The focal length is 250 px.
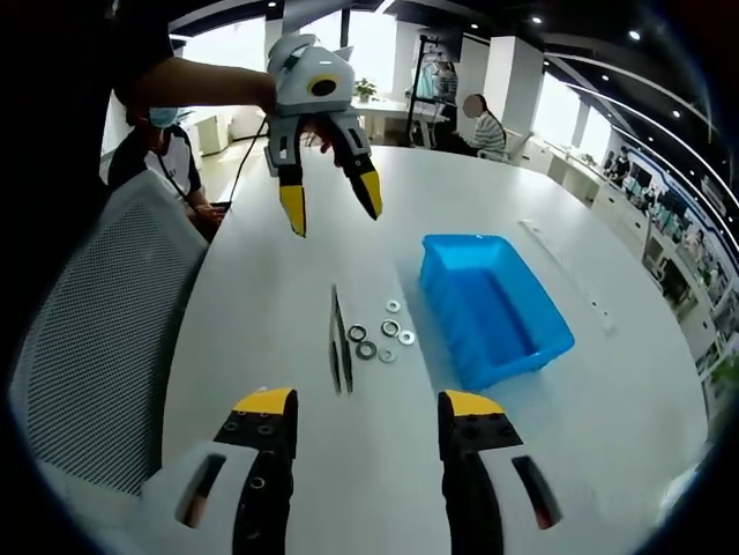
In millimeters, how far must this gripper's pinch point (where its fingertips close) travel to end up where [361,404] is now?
68

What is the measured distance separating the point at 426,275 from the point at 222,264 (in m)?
0.259

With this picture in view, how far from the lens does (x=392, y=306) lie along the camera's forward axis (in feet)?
0.838

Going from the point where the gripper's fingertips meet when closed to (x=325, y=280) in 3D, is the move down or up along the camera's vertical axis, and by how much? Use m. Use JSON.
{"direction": "up", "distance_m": 0.065}

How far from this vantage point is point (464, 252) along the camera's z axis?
28.3 centimetres

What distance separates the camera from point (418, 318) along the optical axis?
24.8 centimetres

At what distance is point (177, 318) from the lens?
0.758 feet

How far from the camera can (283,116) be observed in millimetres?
189

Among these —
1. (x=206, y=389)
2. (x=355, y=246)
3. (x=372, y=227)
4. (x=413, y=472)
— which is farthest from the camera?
(x=372, y=227)

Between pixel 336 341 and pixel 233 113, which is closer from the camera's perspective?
pixel 336 341

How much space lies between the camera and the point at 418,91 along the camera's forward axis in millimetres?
1412

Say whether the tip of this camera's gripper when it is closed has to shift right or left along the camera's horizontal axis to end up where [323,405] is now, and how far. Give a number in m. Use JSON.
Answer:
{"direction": "left", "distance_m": 0.042}

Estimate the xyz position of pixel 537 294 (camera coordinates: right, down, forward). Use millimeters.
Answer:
(185, 12, 226)

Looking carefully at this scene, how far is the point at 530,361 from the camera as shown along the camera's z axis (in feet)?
0.523

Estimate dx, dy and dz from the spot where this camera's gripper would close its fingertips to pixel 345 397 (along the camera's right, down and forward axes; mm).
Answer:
(-25, 32, 59)

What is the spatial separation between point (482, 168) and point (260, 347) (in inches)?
31.02

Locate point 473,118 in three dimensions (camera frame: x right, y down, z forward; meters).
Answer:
(0.896, -1.428, 1.630)

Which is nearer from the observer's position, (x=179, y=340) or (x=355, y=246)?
(x=179, y=340)

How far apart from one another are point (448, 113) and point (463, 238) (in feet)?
7.599

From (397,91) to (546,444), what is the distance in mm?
4227

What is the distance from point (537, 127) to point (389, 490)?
16.658 feet

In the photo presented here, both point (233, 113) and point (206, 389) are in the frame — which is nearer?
point (206, 389)

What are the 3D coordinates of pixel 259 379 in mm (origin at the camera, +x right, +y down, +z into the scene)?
(-97, 84, 185)

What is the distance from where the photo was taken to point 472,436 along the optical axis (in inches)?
2.61

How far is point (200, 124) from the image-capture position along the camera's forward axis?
7.970 feet

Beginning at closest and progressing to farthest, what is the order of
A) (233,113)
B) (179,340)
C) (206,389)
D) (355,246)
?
(206,389), (179,340), (355,246), (233,113)

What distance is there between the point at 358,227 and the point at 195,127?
12.031 feet
